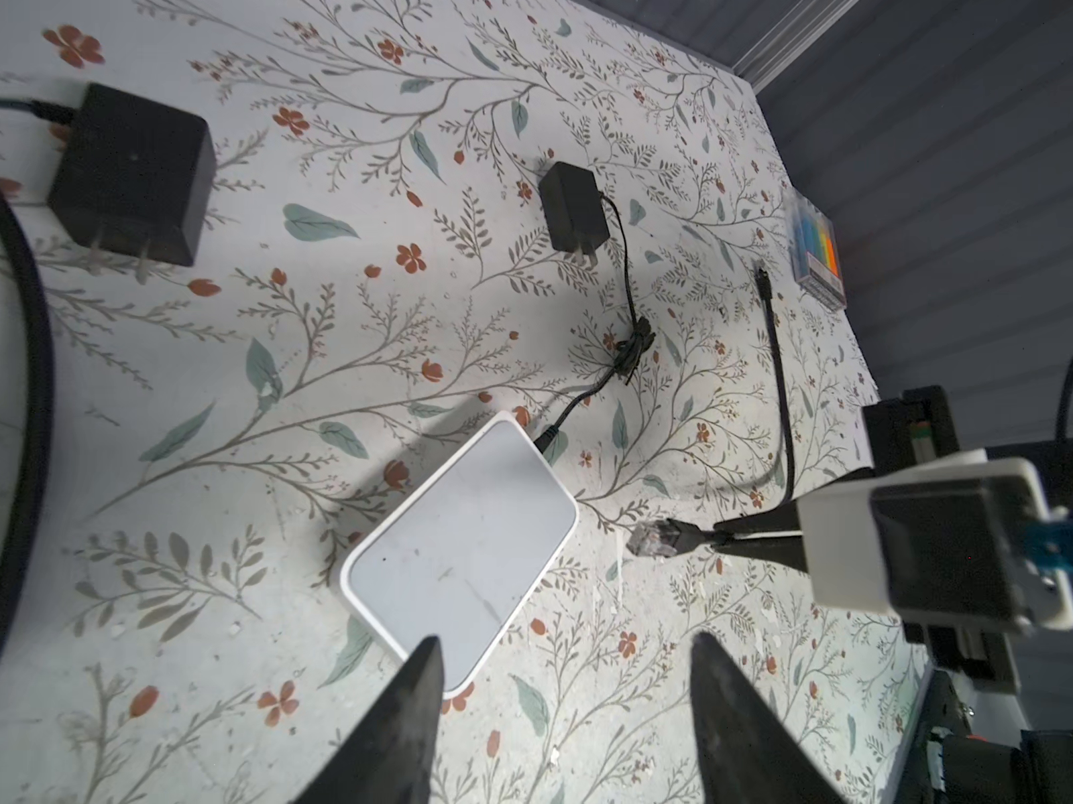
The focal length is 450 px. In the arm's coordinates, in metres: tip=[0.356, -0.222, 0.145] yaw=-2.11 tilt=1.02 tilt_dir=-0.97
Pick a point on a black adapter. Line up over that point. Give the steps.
Black adapter: pixel (139, 163)
Spot straight below the gripper: (390, 641)
Error right in the image ≈ -0.118 m
Error up in the image ≈ 0.146 m
Image right, in the arm's axes = (cos(yaw), sin(yaw)) = (cos(-2.11), sin(-2.11)) = (-0.513, -0.858)
Image up, in the arm's axes = (-sin(yaw), cos(yaw)) = (0.858, -0.513)
Move = error right · image right + error up · image up = -0.118 · (-0.513, -0.858) + 0.146 · (0.858, -0.513) = (0.186, 0.026) m
Target = tip + move = (0.356, -0.222) + (0.186, 0.026) = (0.542, -0.196) m
Length of the move = √(0.186² + 0.026²) = 0.188 m
Lined up already (within 0.02 m)? 0.188 ≥ 0.02, so no
